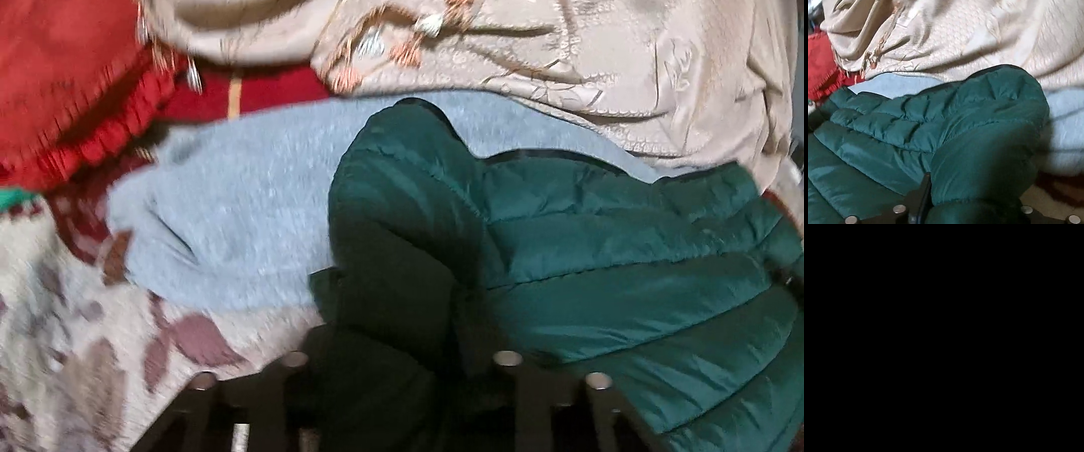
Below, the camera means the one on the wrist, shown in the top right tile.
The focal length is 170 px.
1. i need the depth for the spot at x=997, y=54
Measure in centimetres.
25.8cm
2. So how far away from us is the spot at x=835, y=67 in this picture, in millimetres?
553mm
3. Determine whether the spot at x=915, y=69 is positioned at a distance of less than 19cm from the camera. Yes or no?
No
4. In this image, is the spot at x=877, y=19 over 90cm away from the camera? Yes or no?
No
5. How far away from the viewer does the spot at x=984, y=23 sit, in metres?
0.262m
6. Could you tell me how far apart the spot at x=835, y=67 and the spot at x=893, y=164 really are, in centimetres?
61.0cm
